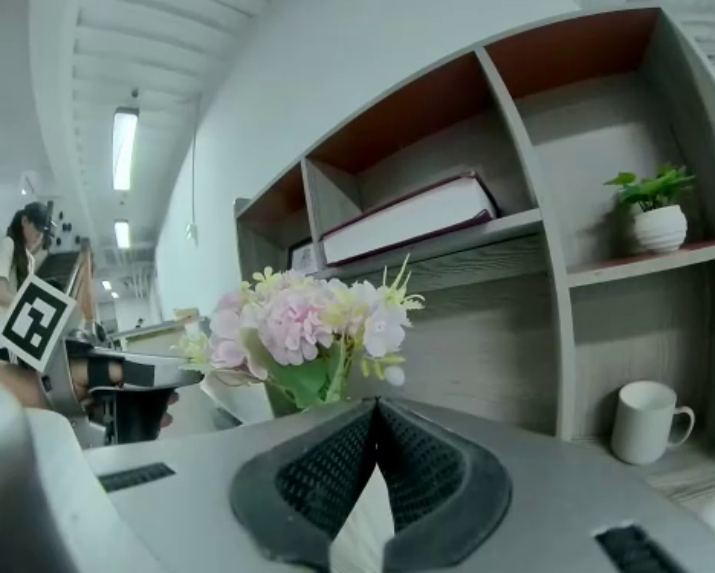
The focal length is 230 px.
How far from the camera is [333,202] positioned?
41.1cm

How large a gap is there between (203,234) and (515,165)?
56.61 inches

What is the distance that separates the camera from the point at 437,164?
35.4 cm

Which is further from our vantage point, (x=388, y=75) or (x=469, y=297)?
(x=388, y=75)

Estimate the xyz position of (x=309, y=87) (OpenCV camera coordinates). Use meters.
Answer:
(-0.151, -0.573, 0.548)

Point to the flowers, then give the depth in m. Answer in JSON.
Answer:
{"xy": [301, 327], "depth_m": 0.119}

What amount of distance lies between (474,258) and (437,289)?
0.084 meters

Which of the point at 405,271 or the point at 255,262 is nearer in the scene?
the point at 405,271

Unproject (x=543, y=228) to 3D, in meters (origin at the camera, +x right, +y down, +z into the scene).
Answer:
(0.177, -0.057, 0.178)

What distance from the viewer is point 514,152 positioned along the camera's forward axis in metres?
0.272

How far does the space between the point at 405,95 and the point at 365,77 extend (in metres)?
0.290

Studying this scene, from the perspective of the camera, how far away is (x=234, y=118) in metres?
0.876

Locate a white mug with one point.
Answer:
(651,419)

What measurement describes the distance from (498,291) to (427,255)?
4.96 inches

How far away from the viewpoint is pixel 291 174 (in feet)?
1.389

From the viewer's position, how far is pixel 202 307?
4.445 ft

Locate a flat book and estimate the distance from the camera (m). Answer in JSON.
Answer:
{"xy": [419, 220], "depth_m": 0.226}

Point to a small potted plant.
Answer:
(651,205)

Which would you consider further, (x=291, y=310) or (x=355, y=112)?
(x=355, y=112)

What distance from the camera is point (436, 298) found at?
0.381 m

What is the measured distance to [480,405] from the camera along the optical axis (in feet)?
1.128
